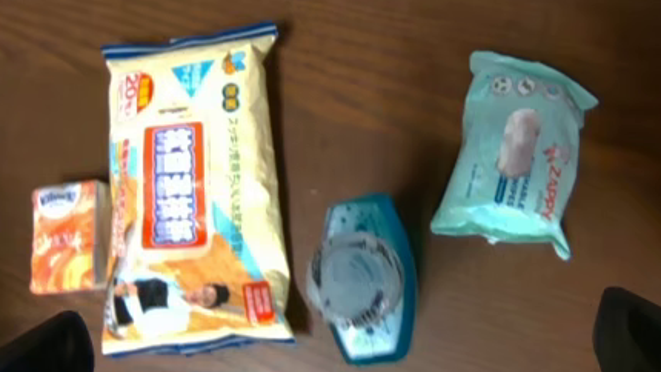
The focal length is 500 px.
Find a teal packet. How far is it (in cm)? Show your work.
Position in the image: (512, 179)
Edge pixels: (500, 240), (535, 63)
Span in pixels = √((535 − 500)² + (240 − 63)²) = 180 px
Actual span ≈ 11.4 cm
Distance from the camera = focal length × actual span ÷ span in pixels = 500 × 11.4 ÷ 180 = 31.7 cm
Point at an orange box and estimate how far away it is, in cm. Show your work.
Position in the image: (73, 205)
Edge pixels: (69, 290), (71, 182)
Span in pixels = √((71 − 69)² + (290 − 182)²) = 108 px
Actual span ≈ 7.3 cm
Distance from the camera = focal length × actual span ÷ span in pixels = 500 × 7.3 ÷ 108 = 33.8 cm
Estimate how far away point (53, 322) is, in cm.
8.3
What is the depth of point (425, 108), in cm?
34.9
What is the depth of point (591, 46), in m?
0.341
